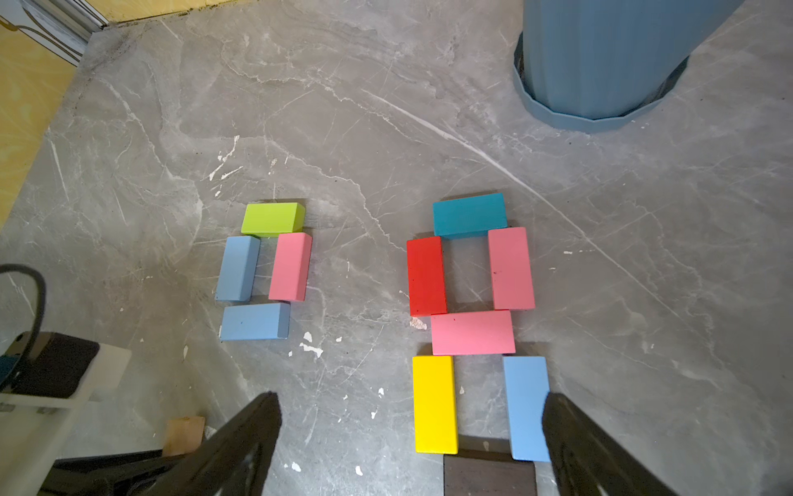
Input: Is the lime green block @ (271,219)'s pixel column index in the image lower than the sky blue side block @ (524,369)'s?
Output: yes
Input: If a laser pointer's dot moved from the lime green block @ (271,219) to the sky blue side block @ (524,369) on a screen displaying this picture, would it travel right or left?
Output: right
